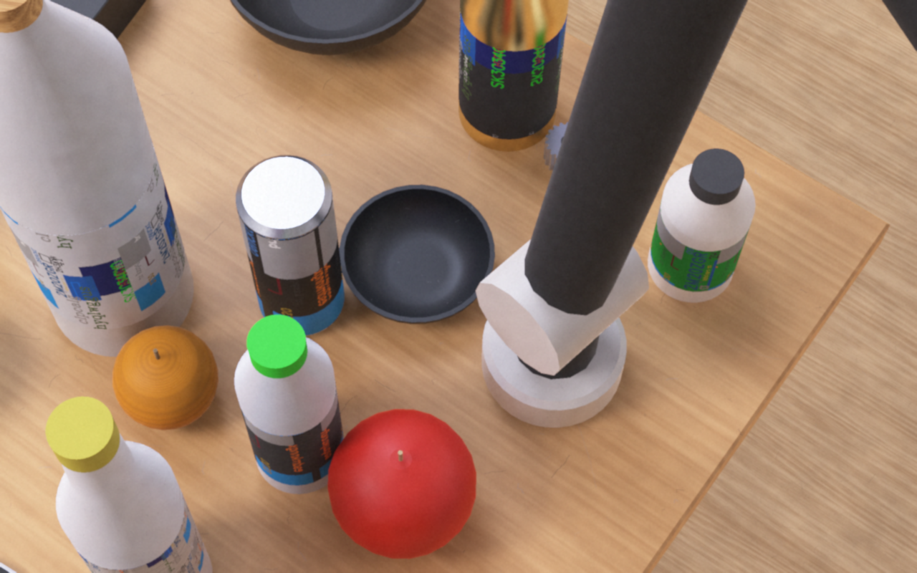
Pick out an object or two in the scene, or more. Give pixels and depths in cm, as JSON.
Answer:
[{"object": "can", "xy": [292, 241], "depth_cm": 88.7}]

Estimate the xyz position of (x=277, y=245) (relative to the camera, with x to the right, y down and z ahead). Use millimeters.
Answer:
(-99, -23, 891)

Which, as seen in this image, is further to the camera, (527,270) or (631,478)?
(631,478)

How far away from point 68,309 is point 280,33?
22.9 cm

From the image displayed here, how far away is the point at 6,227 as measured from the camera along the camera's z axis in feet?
3.39

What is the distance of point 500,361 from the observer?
956mm

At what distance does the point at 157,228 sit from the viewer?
904 millimetres

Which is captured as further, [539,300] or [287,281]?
[287,281]

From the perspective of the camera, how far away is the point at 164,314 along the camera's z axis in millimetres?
974

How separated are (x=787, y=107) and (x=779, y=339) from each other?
103.6 cm

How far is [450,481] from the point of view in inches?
34.93

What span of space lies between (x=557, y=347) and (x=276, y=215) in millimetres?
168

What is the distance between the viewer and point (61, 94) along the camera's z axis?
772mm

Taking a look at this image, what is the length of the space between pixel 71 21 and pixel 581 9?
52.56 inches

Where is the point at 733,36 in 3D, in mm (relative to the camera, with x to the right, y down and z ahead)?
(344, -312, 2033)

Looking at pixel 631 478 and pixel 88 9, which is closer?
pixel 631 478

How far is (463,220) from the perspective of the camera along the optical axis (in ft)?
3.35

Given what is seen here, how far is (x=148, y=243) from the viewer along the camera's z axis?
2.961ft
